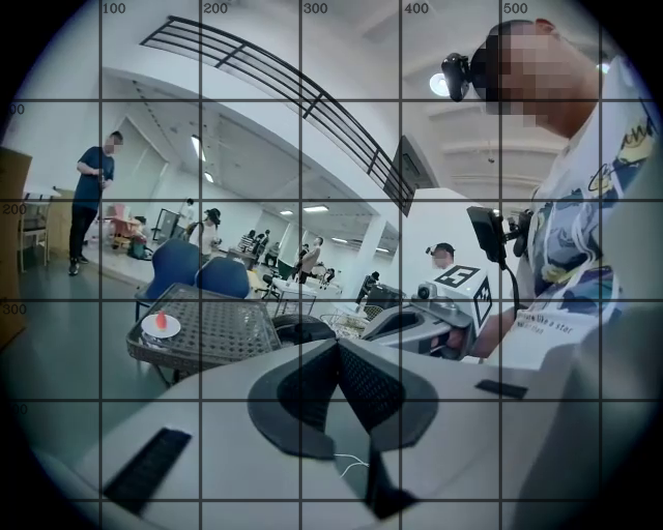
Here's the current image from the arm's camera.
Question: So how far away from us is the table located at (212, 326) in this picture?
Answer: Roughly 2.0ft

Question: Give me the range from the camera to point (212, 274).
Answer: Roughly 3.5ft

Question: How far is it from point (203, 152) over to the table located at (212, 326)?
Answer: Roughly 13.3ft

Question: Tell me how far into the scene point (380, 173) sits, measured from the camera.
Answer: Roughly 10.3ft

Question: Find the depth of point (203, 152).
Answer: Roughly 8.1ft

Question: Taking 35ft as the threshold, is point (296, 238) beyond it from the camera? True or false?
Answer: False

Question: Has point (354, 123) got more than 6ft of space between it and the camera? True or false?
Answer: True

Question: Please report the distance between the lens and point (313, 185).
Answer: Roughly 11.3ft

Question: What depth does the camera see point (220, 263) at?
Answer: Roughly 3.7ft

